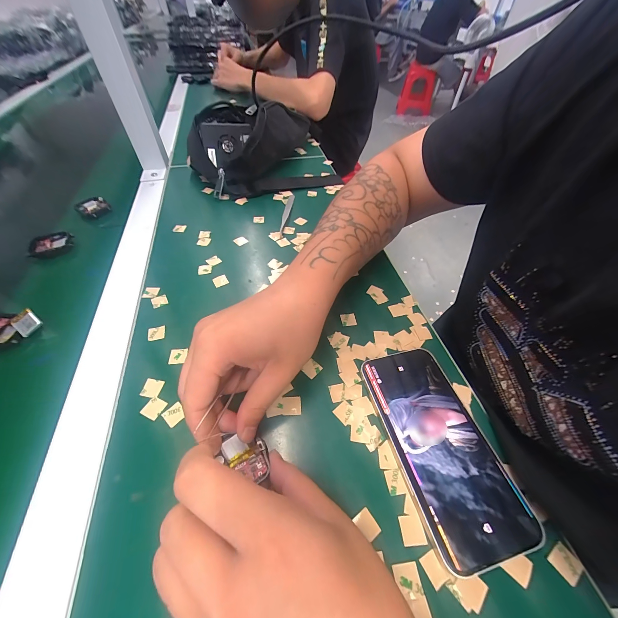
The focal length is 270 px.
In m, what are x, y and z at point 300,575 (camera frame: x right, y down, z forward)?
(-0.003, 0.105, 0.105)

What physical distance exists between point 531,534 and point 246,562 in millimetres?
179

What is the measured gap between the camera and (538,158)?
7.90 inches

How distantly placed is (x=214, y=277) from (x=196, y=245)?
0.230 ft

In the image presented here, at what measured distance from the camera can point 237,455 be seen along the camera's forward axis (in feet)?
0.621

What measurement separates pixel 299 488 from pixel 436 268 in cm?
143.3

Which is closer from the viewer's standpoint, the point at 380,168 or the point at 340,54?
the point at 380,168

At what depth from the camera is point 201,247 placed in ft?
1.146

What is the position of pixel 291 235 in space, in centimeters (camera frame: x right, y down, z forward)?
(-2.5, -10.2, 37.0)

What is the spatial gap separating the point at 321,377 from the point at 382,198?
19.4 cm

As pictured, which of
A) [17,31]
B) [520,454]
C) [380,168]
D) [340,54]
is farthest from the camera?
[17,31]

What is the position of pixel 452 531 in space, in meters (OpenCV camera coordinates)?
(0.089, 0.139, 0.166)

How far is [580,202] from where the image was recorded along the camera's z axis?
0.551ft

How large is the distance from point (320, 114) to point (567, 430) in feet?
2.808

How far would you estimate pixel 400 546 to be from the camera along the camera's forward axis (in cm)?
16.8

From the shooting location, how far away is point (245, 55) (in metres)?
0.971

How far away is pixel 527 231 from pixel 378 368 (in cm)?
15.4

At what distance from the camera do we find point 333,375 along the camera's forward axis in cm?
24.0

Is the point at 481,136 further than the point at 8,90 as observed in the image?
No

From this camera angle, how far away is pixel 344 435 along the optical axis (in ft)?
0.682

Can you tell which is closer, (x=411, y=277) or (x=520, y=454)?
(x=520, y=454)

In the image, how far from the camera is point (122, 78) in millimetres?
393

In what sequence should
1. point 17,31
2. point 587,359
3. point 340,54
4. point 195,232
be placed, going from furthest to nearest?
point 17,31 → point 340,54 → point 195,232 → point 587,359
